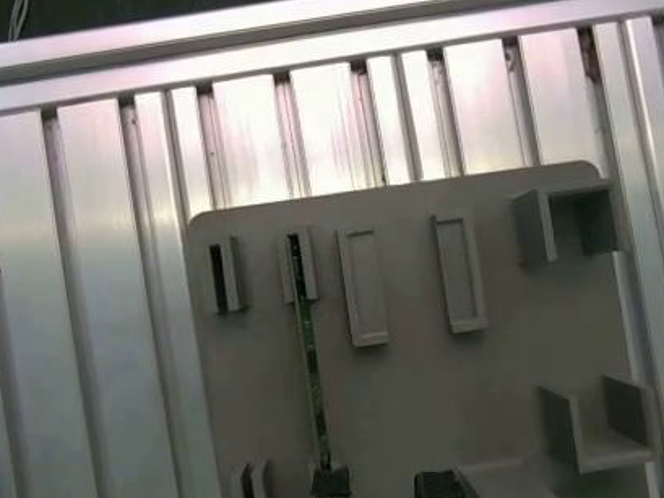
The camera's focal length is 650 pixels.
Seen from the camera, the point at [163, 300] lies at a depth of 325 millimeters.
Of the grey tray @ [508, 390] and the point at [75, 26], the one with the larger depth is the point at [75, 26].
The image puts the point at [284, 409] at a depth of 314 millimeters.
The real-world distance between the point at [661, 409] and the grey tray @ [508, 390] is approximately 81 millimeters.
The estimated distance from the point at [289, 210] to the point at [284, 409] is 98 millimeters.
